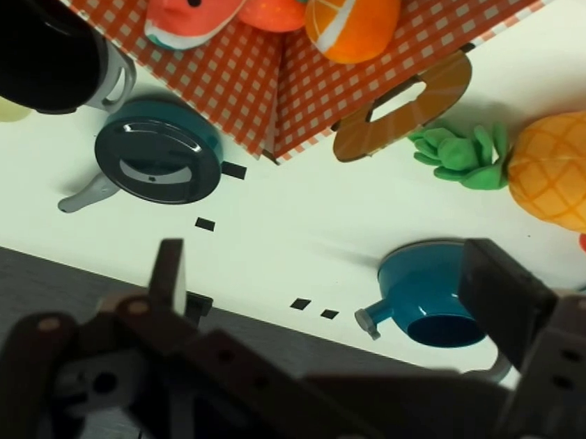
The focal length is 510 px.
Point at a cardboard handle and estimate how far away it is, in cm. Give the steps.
Position in the image: (366, 135)
Opposite edges: (334, 150), (471, 69)
Apparent size = sqrt((471 - 334)**2 + (150 - 69)**2) = 159 px
True size ~ 7.6 cm
Distance = focal length * true size / apparent size = 510 * 7.6 / 159 = 24.4 cm
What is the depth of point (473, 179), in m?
0.36
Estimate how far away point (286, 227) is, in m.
0.53
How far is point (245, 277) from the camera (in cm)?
62.4
